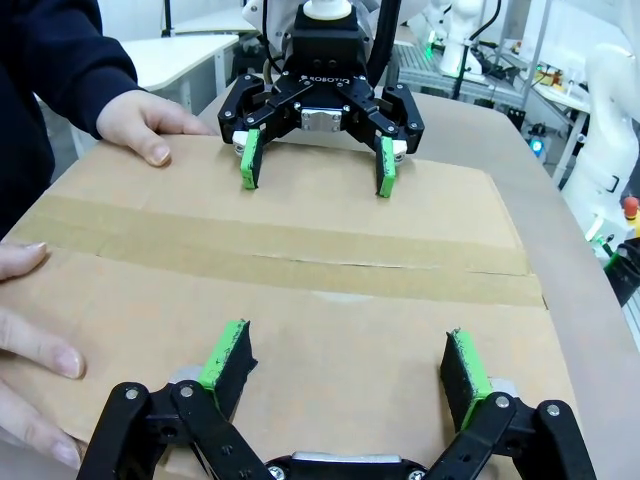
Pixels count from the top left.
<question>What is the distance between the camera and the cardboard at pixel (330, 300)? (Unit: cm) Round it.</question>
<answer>18 cm</answer>
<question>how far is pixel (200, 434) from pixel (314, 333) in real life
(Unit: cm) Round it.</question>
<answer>9 cm</answer>
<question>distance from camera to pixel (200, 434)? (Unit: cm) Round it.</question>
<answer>8 cm</answer>
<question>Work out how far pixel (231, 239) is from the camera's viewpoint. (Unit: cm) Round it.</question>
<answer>21 cm</answer>
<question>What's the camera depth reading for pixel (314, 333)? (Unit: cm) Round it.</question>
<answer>16 cm</answer>
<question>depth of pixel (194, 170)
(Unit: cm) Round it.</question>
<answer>25 cm</answer>
